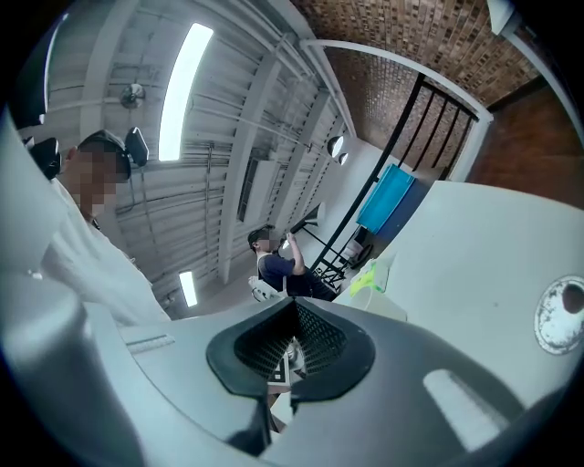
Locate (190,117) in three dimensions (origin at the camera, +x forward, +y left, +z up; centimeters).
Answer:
(119.6, 128.4, 141.1)

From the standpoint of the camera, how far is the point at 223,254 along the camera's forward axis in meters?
3.180

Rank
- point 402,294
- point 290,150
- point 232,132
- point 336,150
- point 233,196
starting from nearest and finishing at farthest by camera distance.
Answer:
point 402,294 < point 232,132 < point 233,196 < point 336,150 < point 290,150

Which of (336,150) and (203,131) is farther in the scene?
(336,150)

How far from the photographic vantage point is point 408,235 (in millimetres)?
382

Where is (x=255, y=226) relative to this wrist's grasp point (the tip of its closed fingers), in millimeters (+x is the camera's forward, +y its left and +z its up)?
(3872, 1072, 138)

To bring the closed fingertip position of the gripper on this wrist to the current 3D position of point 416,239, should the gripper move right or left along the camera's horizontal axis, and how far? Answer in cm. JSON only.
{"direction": "right", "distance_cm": 36.8}

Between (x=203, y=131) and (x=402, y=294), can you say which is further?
(x=203, y=131)

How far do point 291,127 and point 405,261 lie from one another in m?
3.463

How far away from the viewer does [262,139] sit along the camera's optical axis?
235.4 centimetres

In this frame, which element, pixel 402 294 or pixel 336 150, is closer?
pixel 402 294

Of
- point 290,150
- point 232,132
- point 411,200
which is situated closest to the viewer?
point 411,200

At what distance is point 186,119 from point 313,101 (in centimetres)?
302.0

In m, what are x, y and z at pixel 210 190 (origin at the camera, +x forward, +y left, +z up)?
(2.144, 1.429, 0.685)

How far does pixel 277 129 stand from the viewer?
2470 mm

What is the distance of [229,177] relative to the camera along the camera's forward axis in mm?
2204

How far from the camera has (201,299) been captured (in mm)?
3188

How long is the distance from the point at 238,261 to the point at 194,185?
9.528ft

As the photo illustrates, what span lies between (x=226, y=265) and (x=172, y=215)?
2.064 metres

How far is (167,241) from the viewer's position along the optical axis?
1.857m

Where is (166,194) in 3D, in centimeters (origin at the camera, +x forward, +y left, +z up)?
(151.5, 178.0, 49.2)

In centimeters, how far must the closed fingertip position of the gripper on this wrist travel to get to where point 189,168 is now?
230.9

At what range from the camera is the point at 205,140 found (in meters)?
1.582

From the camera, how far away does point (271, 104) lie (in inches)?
77.62

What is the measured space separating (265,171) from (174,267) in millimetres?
2662

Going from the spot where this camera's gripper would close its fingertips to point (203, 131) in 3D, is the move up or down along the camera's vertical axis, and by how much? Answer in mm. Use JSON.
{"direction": "up", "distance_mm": 1406}

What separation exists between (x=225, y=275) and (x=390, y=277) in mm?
4112
